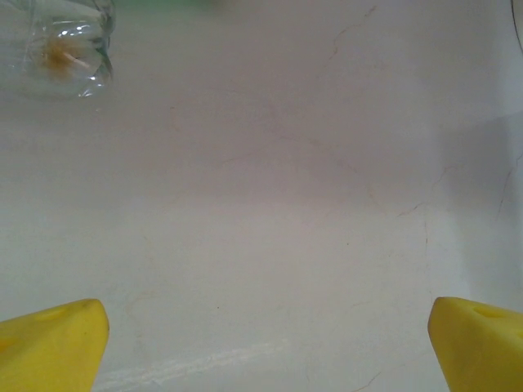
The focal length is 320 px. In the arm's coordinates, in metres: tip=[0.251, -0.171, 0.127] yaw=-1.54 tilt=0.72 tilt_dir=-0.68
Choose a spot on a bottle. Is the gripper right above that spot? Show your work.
Bottle: at (53, 40)
Spot straight below the gripper: (175, 268)
Error right in the image ≈ -0.065 m
Error up in the image ≈ 0.123 m
Image right, in the arm's axes = (cos(yaw), sin(yaw)) = (cos(-1.54), sin(-1.54)) = (0.031, -1.000)
Image up, in the arm's axes = (-sin(yaw), cos(yaw)) = (1.000, 0.031)
Move = error right · image right + error up · image up = -0.065 · (0.031, -1.000) + 0.123 · (1.000, 0.031) = (0.121, 0.069) m
New position = tip + move = (0.251, -0.171) + (0.121, 0.069) = (0.372, -0.102) m
Length of the move = √(0.121² + 0.069²) = 0.139 m
Lined up (within 0.02 m)? 0.139 ≥ 0.02, so no
